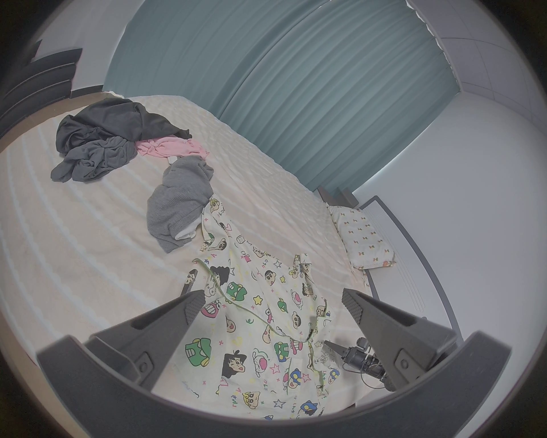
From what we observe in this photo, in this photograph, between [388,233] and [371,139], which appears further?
[371,139]

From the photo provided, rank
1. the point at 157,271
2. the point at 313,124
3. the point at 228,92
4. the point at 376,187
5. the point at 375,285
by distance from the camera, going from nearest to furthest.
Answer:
the point at 157,271, the point at 375,285, the point at 228,92, the point at 313,124, the point at 376,187

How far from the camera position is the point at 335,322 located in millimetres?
454

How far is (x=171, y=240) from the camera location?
0.905ft

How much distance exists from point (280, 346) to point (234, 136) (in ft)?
3.774

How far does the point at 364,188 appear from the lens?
5.059ft

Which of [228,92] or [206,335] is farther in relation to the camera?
[228,92]

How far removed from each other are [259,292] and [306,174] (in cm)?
148.9

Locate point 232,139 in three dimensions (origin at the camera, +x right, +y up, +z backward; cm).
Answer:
(-26.1, 52.3, -88.4)

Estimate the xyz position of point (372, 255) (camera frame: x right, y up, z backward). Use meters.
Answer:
(0.705, -0.263, -0.894)

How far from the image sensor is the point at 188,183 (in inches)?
12.21

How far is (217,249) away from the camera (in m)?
0.315

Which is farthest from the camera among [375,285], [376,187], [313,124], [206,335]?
[376,187]

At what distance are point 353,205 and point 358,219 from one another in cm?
30.3

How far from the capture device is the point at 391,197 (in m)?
1.179

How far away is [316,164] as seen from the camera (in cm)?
151.0

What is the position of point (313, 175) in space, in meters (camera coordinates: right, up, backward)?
(0.467, 0.488, -1.603)

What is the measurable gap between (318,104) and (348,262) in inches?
53.14

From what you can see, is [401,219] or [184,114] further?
[401,219]

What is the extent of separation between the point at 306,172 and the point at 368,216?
2.636 ft

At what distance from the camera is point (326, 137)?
130.7cm

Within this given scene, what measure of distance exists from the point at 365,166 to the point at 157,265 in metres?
1.927

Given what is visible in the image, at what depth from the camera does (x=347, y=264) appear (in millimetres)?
833
